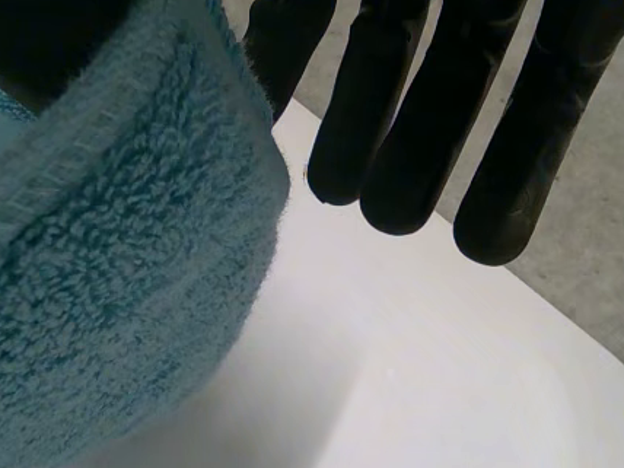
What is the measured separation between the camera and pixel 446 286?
49.7 cm

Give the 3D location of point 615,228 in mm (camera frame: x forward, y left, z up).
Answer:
(608, -324, 6)

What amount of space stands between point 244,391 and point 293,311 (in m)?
0.085

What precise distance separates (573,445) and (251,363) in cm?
26.5

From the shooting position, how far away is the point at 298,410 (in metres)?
0.267

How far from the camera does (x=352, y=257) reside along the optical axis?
1.430ft

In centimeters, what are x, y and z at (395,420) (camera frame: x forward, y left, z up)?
(30.6, -4.5, -10.0)

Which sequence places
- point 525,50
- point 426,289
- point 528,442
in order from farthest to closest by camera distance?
point 525,50 → point 426,289 → point 528,442

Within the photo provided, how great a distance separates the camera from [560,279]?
25.21 inches

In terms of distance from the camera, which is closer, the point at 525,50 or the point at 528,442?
the point at 528,442

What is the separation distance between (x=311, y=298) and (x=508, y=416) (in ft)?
0.512

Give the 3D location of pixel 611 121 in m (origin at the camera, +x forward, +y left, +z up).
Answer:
(0.583, -0.305, 0.114)

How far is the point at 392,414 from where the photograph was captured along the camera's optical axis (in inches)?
12.11

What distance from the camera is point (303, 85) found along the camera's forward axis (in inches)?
26.58

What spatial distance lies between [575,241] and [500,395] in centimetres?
29.6

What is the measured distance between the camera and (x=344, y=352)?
32.9cm

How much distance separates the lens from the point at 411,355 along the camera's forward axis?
1.211ft

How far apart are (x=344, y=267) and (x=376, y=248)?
6.9 cm

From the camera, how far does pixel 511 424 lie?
1.222 feet

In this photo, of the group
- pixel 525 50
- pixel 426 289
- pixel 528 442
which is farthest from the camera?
pixel 525 50

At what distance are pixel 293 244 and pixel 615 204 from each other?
1.287ft
